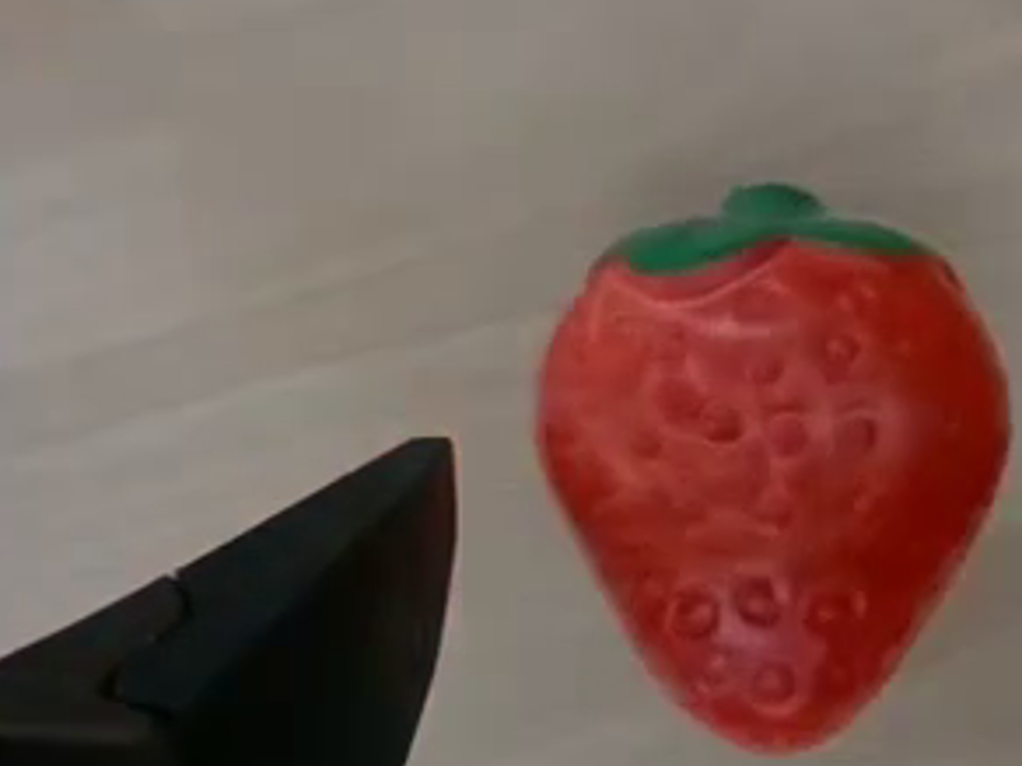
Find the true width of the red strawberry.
~1.6 inches
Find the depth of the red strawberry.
~3.5 inches
